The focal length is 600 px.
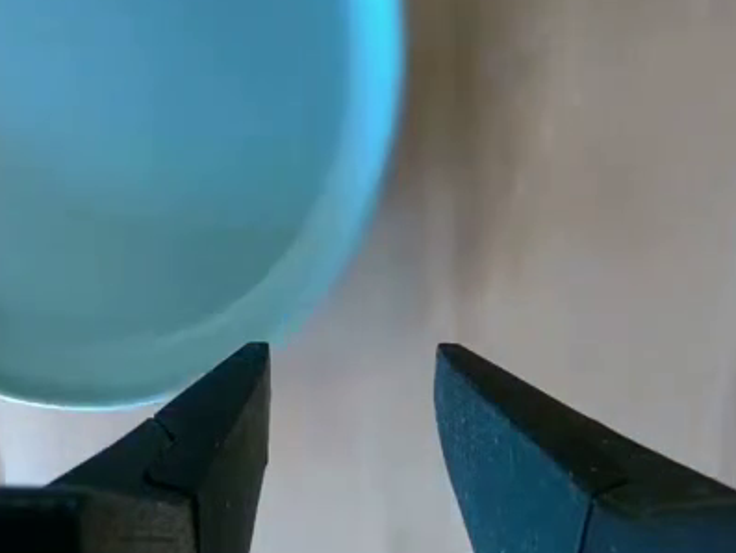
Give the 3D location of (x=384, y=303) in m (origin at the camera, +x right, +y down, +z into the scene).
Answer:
(0.004, 0.007, 0.165)

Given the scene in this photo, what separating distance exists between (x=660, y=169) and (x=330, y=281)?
0.082 meters

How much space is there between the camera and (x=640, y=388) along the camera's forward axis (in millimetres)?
167

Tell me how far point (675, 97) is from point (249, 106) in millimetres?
100

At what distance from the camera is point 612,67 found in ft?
0.464

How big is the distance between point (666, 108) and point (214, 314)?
0.403 ft

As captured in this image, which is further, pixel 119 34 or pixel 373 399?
pixel 373 399

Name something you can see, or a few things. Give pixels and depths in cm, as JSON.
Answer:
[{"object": "round pale blue-green plate", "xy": [62, 149], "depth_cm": 15.8}]

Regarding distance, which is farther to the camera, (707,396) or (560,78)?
(707,396)

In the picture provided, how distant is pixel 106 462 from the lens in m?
0.061

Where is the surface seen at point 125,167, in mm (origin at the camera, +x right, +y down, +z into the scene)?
(-67, -30, 158)

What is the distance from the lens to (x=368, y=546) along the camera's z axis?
19.3 centimetres

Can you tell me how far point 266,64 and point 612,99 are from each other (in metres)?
0.082

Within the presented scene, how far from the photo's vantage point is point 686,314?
0.159 m

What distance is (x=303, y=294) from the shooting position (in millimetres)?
148

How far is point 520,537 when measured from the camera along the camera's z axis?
78 millimetres

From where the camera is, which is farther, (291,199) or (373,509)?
(373,509)

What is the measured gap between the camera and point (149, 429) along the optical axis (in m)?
0.069
